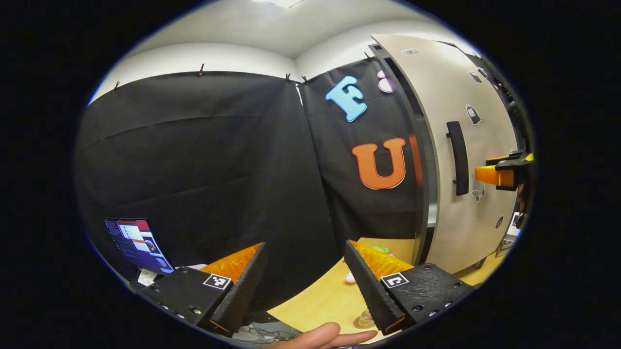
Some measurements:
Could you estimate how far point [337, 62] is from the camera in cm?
93.5
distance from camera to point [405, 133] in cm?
66.6
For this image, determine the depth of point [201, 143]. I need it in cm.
57.4
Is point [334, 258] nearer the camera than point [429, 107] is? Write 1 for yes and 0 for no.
0
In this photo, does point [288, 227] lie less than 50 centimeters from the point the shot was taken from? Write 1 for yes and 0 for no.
0
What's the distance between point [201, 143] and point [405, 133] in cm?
100.4
